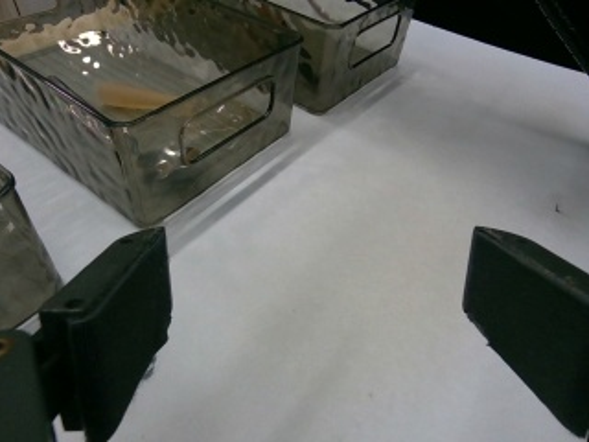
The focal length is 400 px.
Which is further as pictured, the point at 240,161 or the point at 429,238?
the point at 240,161

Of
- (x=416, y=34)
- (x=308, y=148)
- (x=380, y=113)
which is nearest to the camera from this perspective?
(x=308, y=148)

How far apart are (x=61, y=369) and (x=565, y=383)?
3.37 inches

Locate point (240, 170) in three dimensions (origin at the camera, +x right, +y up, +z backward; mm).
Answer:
(-39, 36, -288)

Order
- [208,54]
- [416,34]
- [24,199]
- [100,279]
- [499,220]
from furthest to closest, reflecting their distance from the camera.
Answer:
[416,34]
[208,54]
[499,220]
[24,199]
[100,279]

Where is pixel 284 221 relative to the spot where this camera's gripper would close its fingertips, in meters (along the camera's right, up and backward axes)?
(-0.014, 0.007, -0.145)

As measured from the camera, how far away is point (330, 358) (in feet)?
0.655

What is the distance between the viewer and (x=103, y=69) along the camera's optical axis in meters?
0.362

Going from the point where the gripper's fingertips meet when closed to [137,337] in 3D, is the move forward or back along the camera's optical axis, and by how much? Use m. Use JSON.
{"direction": "back", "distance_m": 0.037}

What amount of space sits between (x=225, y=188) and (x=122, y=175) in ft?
0.249

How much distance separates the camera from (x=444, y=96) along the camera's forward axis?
0.392 metres

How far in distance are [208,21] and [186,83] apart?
61mm

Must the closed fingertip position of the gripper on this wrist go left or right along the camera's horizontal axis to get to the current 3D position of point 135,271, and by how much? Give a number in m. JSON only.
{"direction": "left", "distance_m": 0.038}

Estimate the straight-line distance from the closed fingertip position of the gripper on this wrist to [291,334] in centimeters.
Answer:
10.6

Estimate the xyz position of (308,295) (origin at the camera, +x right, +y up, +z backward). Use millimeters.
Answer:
(8, -42, -223)

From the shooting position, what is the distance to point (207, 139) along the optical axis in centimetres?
29.2

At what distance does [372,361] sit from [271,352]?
5.1 centimetres

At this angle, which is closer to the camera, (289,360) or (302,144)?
(289,360)

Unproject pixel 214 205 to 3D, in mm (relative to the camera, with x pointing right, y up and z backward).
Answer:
(-53, 10, -262)

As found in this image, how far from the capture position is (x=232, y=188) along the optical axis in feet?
0.901

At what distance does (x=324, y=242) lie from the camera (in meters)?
0.251

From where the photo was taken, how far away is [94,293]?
6.6 centimetres

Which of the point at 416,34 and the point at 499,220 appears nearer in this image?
the point at 499,220

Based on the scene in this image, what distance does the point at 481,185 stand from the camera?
305 mm

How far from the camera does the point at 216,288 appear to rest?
220mm

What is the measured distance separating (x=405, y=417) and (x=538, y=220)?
18.2cm

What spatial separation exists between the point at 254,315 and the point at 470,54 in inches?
16.61
